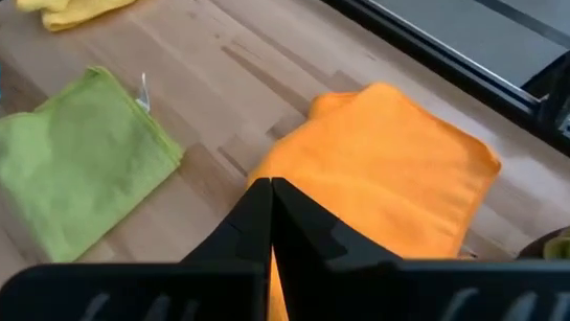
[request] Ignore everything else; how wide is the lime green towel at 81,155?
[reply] about 15.0 cm
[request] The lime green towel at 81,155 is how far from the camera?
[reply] about 34.4 cm
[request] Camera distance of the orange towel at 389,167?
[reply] about 32.1 cm
